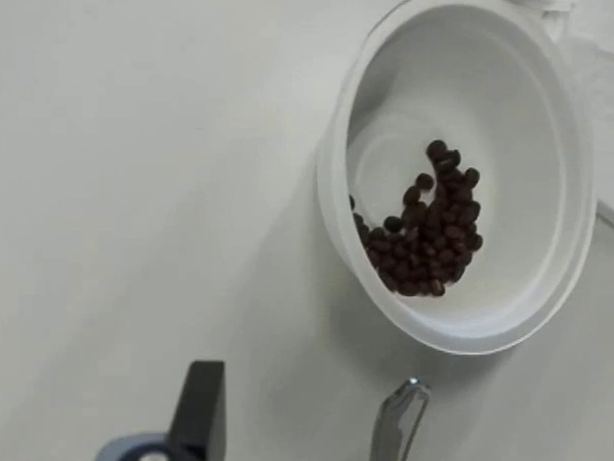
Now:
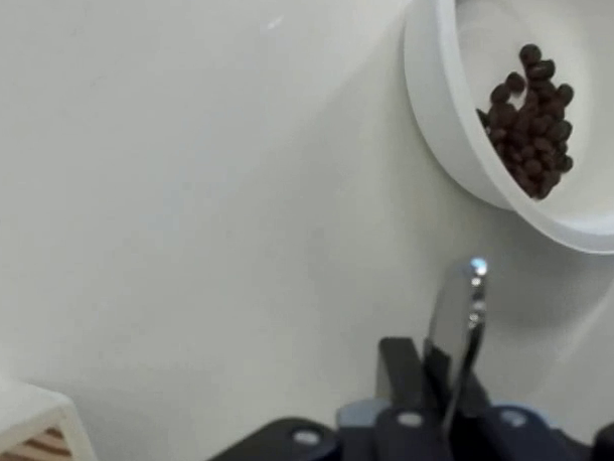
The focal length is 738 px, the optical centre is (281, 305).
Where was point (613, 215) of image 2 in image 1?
[513, 302]
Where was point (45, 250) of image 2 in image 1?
[38, 441]
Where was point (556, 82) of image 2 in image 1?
[462, 168]
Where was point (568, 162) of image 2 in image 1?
[478, 240]
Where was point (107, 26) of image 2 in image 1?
[58, 245]
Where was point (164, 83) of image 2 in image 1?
[113, 276]
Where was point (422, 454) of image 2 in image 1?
on the gripper
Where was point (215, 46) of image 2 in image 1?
[153, 232]
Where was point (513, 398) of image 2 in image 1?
[448, 446]
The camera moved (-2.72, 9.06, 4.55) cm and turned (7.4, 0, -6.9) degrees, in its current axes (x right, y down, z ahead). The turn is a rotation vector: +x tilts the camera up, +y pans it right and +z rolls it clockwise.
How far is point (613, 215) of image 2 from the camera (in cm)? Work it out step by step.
Same point in image 1: (513, 302)
Lens distortion: small
Without the rotation = (513, 302) rotated by (-7.4, 0, 6.9) degrees = (508, 426)
Disparity in y = 426 − 215 = 211 px
Pixels from centre = 426 − 305 = 121 px
Depth = (focal length × move down − pixels from centre × move ahead) ÷ disparity = (738 × 9.06 − 121 × 4.55) ÷ 211 = (6686.28 − 550.55) ÷ 211 = 6135.73 ÷ 211 = 29.1 cm
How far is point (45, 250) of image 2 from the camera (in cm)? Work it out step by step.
Same point in image 1: (38, 441)
Lens distortion: small
Without the rotation = (38, 441) rotated by (-7.4, 0, 6.9) degrees = (10, 511)
Disparity in y = 511 − 250 = 261 px
Pixels from centre = 511 − 305 = 206 px
Depth = (focal length × move down − pixels from centre × move ahead) ÷ disparity = (738 × 9.06 − 206 × 4.55) ÷ 261 = (6686.28 − 937.3) ÷ 261 = 5748.98 ÷ 261 = 22.0 cm
